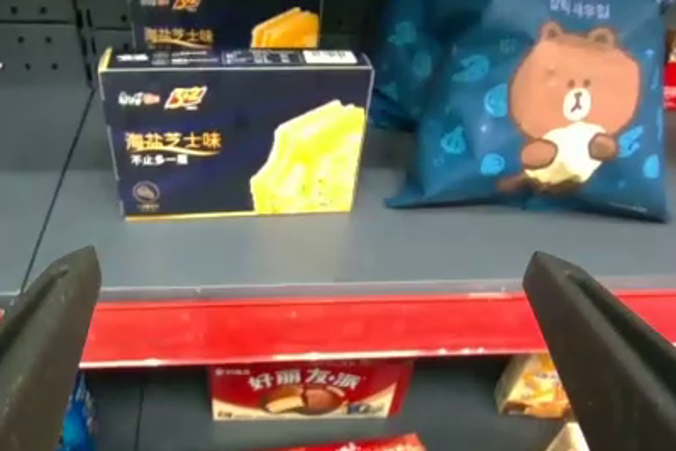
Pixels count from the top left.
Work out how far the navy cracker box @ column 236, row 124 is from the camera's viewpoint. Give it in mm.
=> 346 millimetres
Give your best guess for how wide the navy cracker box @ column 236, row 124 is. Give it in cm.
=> 10.9 centimetres
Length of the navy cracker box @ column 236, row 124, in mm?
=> 164 millimetres
